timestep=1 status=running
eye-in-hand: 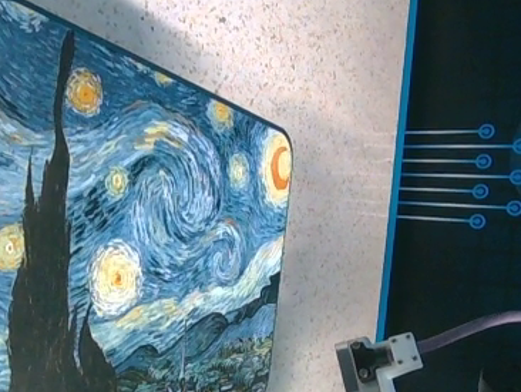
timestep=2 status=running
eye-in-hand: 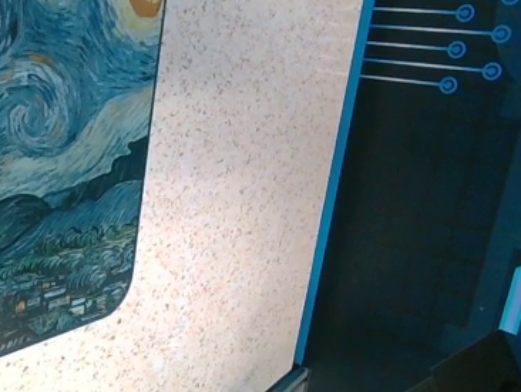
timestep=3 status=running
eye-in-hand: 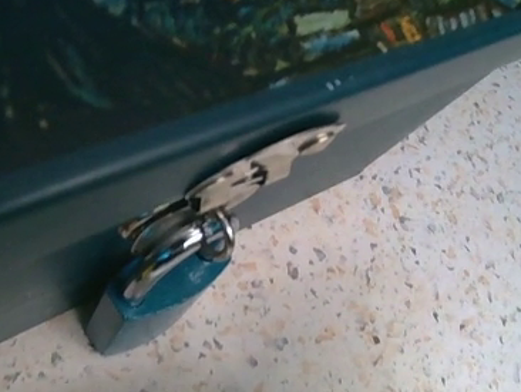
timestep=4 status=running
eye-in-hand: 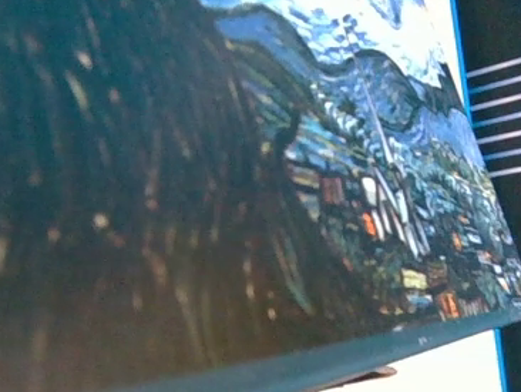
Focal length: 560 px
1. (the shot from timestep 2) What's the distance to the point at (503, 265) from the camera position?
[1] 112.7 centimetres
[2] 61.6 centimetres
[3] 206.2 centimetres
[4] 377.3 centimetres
2
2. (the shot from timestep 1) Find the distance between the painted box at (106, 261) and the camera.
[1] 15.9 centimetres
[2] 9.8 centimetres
1
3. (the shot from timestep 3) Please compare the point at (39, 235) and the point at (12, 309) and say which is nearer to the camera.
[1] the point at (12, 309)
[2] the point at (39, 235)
2
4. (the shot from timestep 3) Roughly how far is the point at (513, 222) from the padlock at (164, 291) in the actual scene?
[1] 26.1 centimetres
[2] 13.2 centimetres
2
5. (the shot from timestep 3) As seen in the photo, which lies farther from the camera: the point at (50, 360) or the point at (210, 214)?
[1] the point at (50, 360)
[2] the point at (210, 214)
1
